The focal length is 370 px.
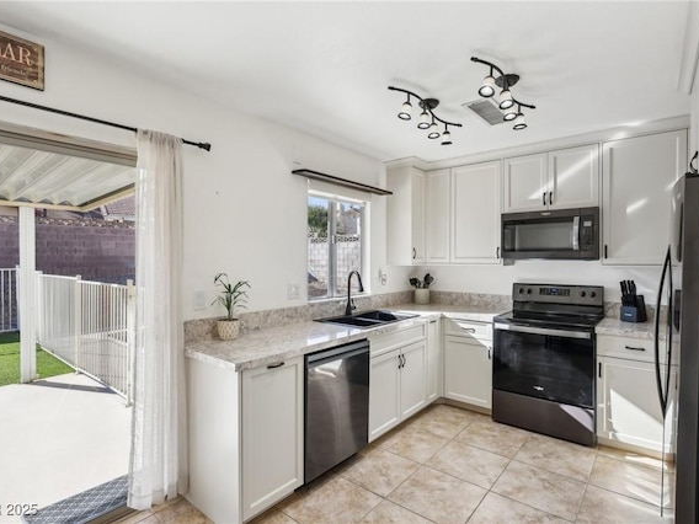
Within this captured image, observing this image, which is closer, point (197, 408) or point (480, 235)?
point (197, 408)

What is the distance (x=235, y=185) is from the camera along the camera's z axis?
258 centimetres

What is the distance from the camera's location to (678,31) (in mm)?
1631

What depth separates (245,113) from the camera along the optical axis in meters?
2.65

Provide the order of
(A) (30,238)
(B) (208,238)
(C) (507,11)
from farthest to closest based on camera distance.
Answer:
(B) (208,238)
(A) (30,238)
(C) (507,11)

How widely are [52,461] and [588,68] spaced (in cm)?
373

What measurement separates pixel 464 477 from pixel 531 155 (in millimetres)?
2708

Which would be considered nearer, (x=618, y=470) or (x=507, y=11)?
(x=507, y=11)

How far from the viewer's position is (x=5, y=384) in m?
1.90

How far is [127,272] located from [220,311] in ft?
1.93

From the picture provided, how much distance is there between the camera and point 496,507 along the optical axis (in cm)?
210

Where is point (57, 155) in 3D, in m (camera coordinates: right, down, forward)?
(-1.43, -0.52, 1.88)

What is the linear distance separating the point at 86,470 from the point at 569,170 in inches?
160

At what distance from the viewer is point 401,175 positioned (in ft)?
12.6

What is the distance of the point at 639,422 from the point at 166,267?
331 cm

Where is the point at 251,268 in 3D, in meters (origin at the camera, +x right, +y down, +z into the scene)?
(-0.69, 0.05, 2.68)

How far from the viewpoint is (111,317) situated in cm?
227

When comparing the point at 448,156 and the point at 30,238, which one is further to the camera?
the point at 448,156

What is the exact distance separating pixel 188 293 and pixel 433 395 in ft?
7.75

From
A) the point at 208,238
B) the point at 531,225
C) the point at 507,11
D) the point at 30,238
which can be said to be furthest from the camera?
the point at 531,225

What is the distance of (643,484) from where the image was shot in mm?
2286

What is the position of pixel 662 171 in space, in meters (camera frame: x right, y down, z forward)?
(2.39, -0.69, 2.76)

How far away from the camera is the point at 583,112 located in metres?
2.59
